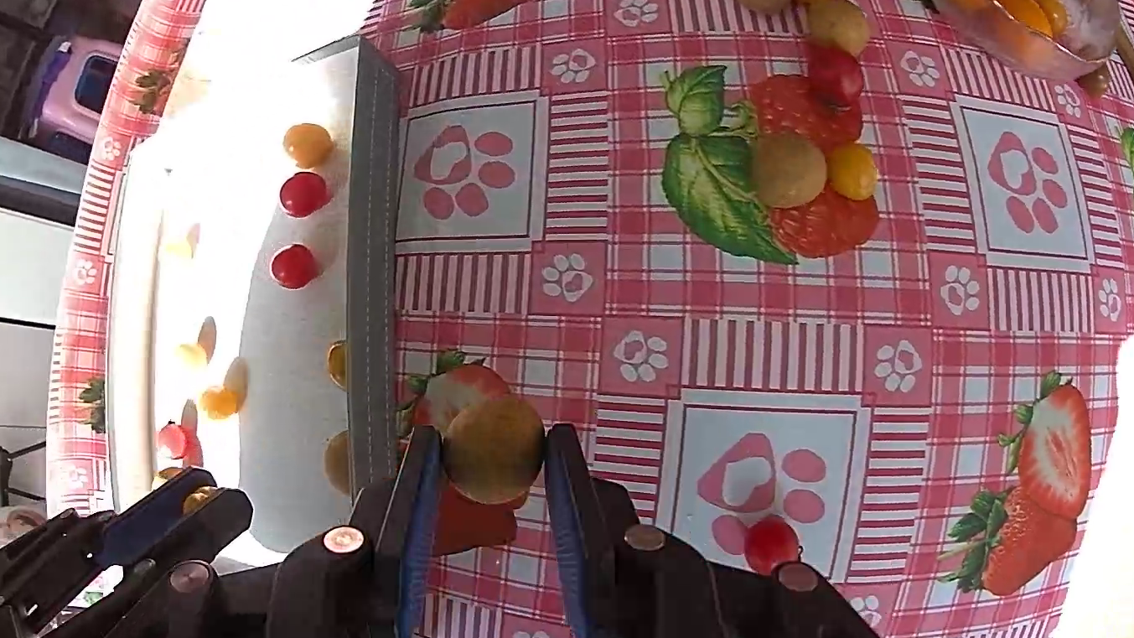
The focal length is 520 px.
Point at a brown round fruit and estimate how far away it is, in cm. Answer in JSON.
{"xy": [495, 438], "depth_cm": 11.2}
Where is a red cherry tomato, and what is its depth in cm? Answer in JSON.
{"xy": [770, 540], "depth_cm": 14.5}
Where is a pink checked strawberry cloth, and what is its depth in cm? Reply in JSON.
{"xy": [872, 392], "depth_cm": 14.3}
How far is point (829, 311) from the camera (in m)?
0.153
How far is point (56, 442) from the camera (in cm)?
26.1
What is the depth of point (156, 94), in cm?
31.9
